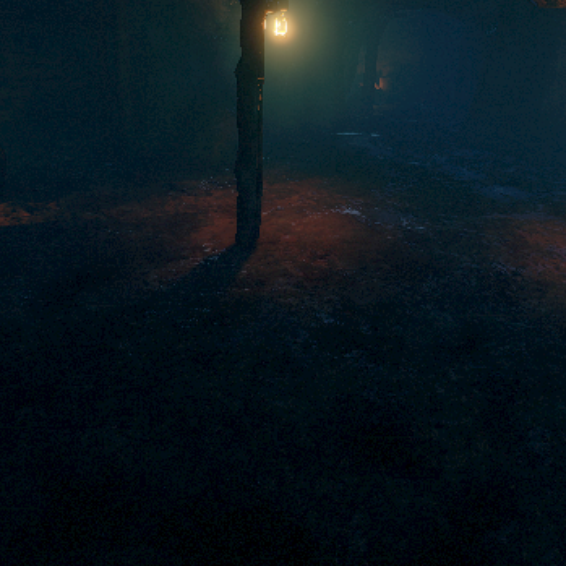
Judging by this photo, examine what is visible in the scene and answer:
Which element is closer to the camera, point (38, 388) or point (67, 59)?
point (38, 388)

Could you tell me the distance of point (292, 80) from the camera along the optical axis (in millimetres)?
17674

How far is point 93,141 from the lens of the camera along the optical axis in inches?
556

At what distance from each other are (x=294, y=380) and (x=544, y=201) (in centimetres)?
969

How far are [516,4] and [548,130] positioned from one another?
4283 millimetres

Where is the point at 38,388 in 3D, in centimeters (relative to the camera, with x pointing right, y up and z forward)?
(-264, -111, 630)

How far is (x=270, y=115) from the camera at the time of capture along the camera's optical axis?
16365mm

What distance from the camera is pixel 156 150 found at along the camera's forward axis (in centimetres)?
1392

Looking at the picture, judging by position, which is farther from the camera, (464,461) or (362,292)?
(362,292)

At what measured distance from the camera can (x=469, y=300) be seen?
811 centimetres

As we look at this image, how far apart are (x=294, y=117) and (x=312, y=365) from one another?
39.3ft

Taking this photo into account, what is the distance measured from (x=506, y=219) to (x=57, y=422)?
924 centimetres

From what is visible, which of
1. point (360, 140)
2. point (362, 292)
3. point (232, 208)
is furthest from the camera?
point (360, 140)

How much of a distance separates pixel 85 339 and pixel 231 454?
269cm

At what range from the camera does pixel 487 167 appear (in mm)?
15073

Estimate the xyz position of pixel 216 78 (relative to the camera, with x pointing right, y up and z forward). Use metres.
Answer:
(-1.91, 6.02, 14.96)

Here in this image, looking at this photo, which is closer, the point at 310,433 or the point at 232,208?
the point at 310,433

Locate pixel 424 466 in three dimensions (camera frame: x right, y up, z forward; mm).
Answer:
(1446, -1819, 5346)

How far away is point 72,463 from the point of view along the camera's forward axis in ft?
17.5

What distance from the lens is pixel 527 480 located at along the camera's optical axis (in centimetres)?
514

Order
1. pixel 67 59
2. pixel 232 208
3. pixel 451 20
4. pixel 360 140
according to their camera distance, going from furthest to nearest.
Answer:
pixel 451 20 > pixel 360 140 > pixel 67 59 > pixel 232 208

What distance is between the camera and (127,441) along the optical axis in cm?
549

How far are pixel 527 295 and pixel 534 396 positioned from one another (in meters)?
2.63
